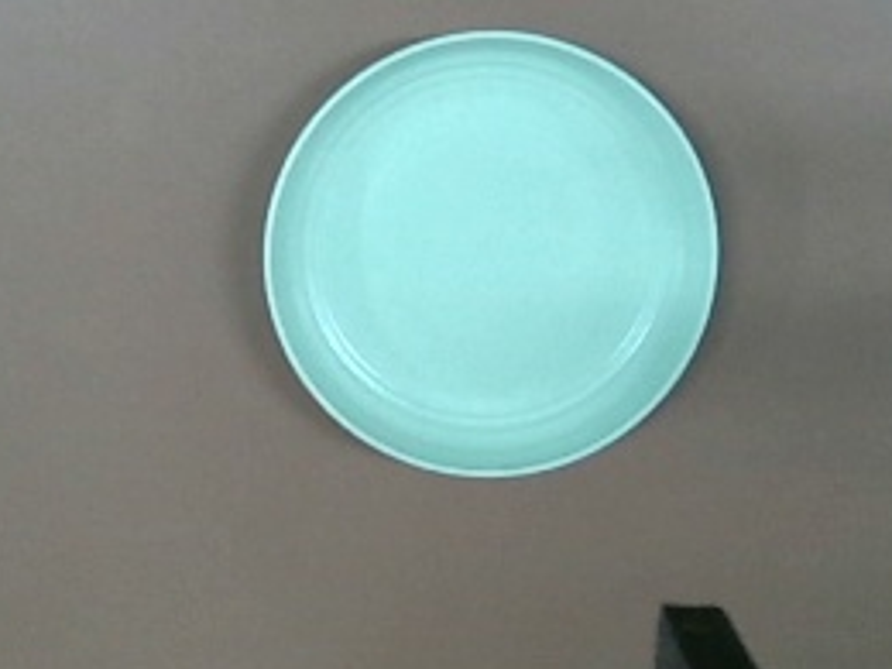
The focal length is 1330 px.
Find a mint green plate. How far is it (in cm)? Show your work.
Location: (488, 231)
Edge pixels: (331, 414), (649, 96)
Size in pixels = sqrt((649 - 331)**2 + (414 - 96)**2) = 450 px
Actual size ~ 19.9 cm
Distance = focal length * actual size / size in pixels = 1330 * 19.9 / 450 = 58.8 cm
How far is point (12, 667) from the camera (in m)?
0.639
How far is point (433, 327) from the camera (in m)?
0.610
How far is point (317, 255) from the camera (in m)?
0.602
